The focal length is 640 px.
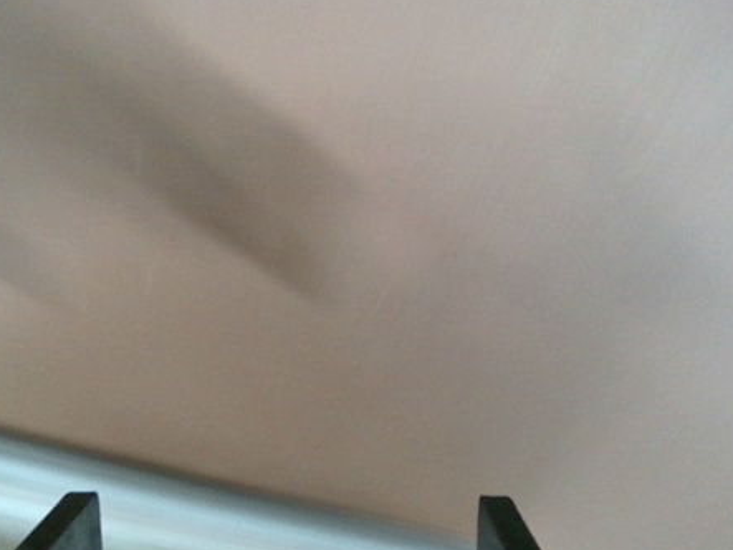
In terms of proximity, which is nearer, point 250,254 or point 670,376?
point 250,254

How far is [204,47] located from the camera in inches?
7.14

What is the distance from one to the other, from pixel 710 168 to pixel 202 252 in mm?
168

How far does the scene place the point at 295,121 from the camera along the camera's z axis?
195 mm

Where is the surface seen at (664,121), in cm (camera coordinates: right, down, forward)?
(9.1, -4.7, 20.3)

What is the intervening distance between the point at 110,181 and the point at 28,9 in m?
0.05

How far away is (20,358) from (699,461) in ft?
0.94

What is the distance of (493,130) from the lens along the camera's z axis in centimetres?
20.1

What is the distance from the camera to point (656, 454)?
28.4 centimetres

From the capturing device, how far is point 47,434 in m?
0.26

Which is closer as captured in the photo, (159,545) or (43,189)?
(43,189)

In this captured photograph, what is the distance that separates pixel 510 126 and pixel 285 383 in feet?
0.41

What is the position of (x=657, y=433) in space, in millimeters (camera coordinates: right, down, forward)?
(123, 67, 277)

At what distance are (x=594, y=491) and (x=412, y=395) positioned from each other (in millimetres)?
106

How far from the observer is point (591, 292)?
23.5cm

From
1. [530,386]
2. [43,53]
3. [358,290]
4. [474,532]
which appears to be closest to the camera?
[43,53]

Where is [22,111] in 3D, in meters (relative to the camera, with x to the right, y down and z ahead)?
(-0.103, -0.049, 0.187)

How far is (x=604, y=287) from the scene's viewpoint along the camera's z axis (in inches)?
9.24

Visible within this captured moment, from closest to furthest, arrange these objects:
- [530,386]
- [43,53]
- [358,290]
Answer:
[43,53] → [358,290] → [530,386]

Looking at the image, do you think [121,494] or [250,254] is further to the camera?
[121,494]

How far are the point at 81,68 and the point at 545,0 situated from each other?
0.13 metres

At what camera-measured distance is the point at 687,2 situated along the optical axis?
0.605 ft

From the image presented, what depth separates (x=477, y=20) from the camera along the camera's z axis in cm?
18.3
